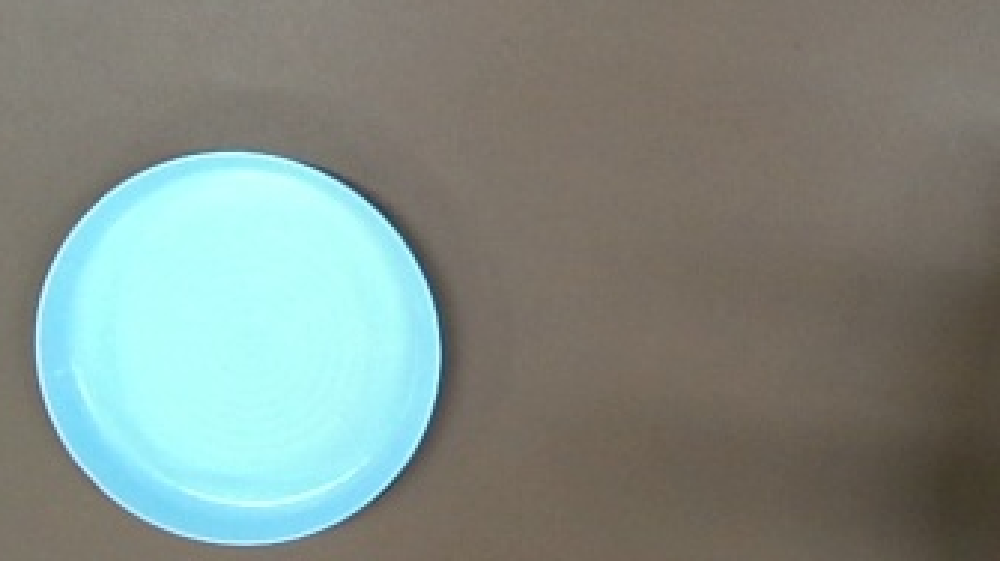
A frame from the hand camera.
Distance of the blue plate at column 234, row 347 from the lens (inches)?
around 22 in
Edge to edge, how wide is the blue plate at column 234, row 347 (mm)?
around 187 mm
